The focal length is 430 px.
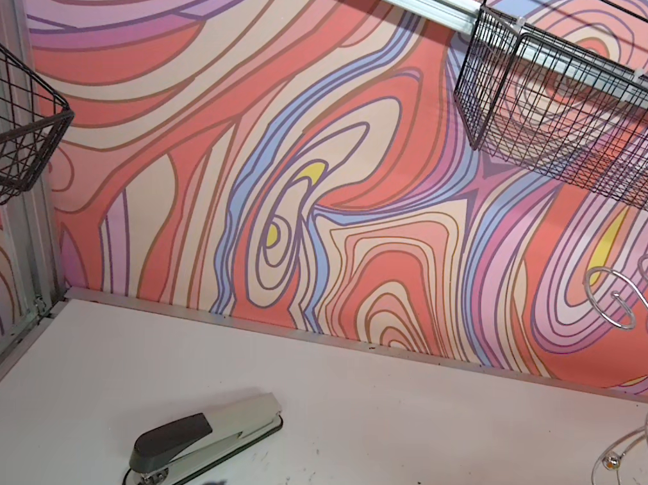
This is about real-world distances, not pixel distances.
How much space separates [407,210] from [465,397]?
28.2 cm

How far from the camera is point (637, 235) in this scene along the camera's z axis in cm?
55.5

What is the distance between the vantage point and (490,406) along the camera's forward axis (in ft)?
1.989

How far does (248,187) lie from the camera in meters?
0.596

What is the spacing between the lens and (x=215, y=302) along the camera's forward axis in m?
0.687

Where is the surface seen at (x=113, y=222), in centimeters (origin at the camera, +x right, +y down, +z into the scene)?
(-25.6, -2.1, 64.0)

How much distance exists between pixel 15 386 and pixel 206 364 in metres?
0.179

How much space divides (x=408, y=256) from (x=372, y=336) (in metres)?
0.152

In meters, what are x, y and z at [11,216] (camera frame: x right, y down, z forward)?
(-0.349, -0.025, 0.614)

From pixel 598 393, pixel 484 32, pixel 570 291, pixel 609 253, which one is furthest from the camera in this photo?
pixel 598 393

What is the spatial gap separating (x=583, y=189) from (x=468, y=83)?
0.222 m

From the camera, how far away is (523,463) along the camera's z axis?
533 millimetres

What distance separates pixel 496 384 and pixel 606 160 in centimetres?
36.3

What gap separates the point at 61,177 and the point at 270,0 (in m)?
0.326

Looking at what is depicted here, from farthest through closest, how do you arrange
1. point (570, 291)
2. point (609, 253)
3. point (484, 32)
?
point (570, 291) > point (609, 253) > point (484, 32)

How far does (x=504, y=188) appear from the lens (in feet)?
1.813

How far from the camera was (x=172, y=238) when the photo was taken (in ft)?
2.108

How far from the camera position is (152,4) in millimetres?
507

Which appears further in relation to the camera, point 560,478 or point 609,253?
point 609,253

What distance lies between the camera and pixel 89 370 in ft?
1.878

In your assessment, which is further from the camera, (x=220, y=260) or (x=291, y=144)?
(x=220, y=260)

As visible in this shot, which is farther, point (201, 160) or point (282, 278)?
point (282, 278)

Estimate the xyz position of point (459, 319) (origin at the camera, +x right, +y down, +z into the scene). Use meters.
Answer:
(0.219, 0.117, 0.662)
